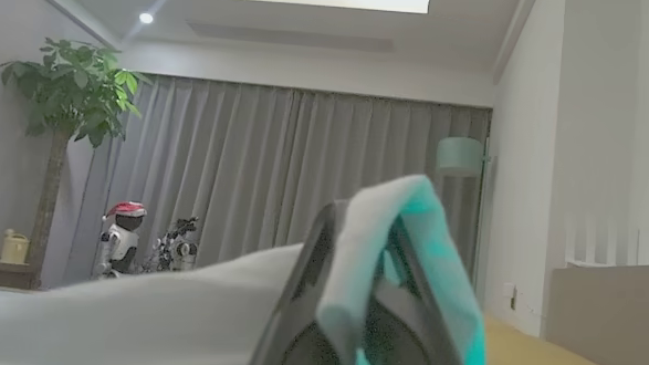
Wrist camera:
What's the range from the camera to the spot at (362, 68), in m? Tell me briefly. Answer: Along the camera's viewing axis, the spot at (362, 68) is 4.16 m out.
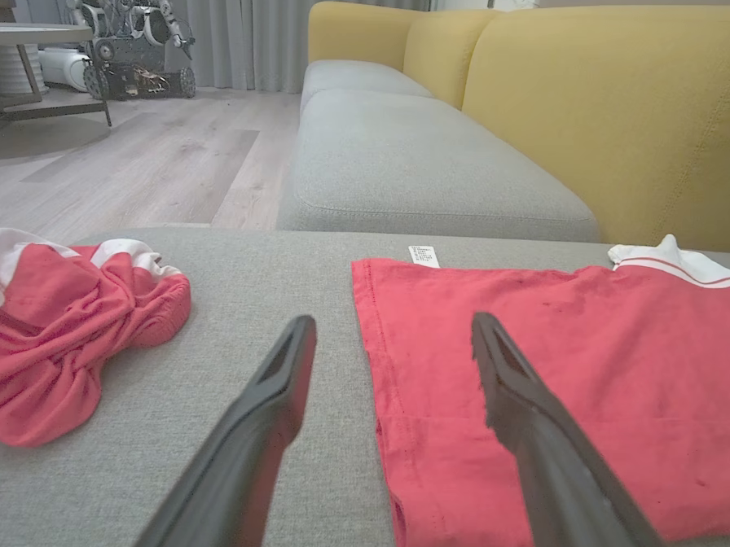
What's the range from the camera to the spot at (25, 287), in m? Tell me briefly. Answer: Along the camera's viewing axis, the spot at (25, 287) is 0.24 m out.
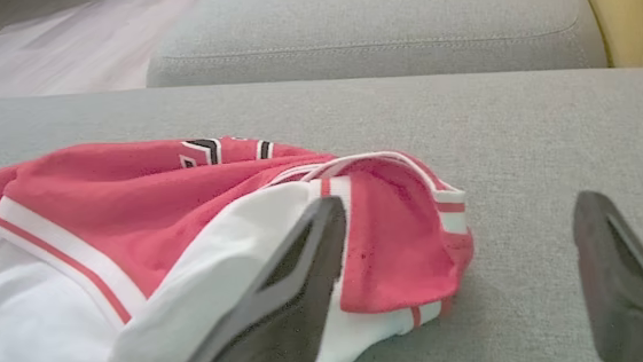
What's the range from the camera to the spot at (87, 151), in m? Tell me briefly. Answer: Along the camera's viewing axis, the spot at (87, 151) is 0.34 m out.
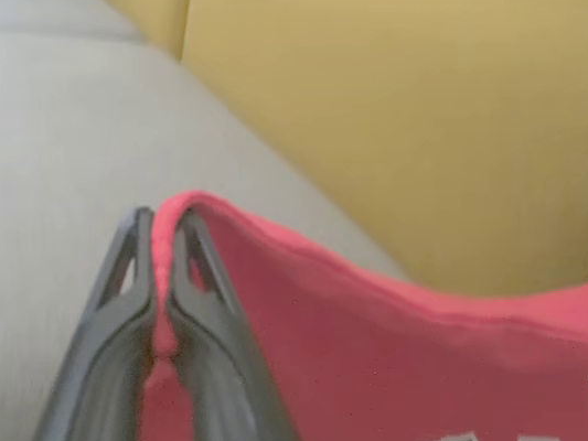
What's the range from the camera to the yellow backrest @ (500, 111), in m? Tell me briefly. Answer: Along the camera's viewing axis, the yellow backrest @ (500, 111) is 0.61 m out.
